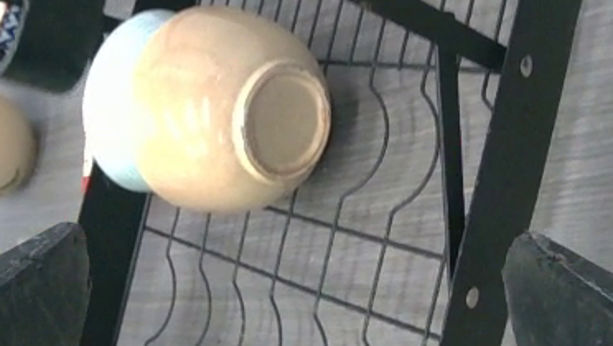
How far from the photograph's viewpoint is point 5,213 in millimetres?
713

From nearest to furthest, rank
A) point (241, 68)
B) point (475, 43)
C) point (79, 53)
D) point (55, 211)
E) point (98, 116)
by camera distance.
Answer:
point (79, 53), point (475, 43), point (241, 68), point (98, 116), point (55, 211)

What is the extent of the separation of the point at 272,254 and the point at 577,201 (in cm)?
19.0

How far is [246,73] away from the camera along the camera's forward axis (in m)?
0.34

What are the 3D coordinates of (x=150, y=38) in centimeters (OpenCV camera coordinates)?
(-7.9, -6.9, 36.3)

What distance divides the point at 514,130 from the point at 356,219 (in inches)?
4.72

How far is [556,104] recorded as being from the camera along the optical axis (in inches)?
12.07

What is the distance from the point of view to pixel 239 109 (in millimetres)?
334

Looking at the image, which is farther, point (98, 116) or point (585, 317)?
point (98, 116)

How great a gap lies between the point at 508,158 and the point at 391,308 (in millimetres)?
119

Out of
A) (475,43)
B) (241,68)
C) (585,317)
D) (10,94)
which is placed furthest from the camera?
(10,94)

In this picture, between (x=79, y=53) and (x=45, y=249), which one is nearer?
(x=45, y=249)

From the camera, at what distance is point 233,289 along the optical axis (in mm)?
459

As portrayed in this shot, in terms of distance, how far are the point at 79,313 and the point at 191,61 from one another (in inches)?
8.52

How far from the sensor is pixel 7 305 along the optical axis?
11.0 cm

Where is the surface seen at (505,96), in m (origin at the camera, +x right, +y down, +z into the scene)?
(0.078, -0.030, 0.280)

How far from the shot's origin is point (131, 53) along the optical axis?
38.5 cm

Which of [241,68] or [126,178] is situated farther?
[126,178]

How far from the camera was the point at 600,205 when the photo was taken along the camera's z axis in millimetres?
308

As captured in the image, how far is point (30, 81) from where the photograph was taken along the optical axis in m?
0.16

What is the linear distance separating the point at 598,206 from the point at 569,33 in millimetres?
76

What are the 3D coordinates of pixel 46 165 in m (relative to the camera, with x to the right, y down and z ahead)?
(-0.244, -0.007, 0.671)

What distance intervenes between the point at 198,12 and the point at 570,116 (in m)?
0.19
